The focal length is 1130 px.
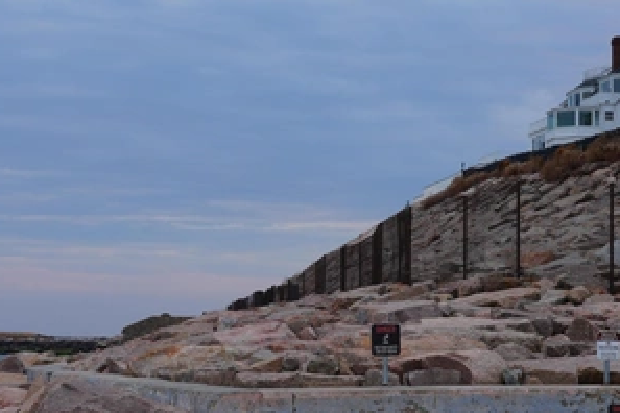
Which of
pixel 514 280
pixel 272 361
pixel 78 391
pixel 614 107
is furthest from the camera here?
pixel 614 107

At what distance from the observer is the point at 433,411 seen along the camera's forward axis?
910cm

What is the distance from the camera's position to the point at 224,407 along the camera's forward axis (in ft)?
29.4

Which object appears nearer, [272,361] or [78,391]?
[78,391]

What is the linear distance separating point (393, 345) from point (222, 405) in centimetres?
155

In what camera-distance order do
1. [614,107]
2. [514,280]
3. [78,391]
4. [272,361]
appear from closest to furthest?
[78,391] → [272,361] → [514,280] → [614,107]

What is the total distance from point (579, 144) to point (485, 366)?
109 ft

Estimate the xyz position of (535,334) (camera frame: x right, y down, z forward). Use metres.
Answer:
(2.54, 1.46, 12.74)

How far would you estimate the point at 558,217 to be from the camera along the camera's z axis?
31416mm

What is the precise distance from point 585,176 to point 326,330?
2231cm

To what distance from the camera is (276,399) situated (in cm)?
897

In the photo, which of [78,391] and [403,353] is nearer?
[78,391]

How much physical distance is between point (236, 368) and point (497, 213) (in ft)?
84.0

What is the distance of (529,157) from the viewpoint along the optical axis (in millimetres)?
45309

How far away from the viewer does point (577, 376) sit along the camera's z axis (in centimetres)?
991

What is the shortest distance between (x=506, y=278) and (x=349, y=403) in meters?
10.3

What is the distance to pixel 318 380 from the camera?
996 cm

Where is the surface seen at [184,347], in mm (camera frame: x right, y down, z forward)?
(-1477, 1665, 13181)

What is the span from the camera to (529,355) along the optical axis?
39.2 ft

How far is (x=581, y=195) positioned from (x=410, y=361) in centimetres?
2331

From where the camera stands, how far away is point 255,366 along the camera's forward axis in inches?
428

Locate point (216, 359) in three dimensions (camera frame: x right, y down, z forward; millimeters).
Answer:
(-993, 1624, 11810)
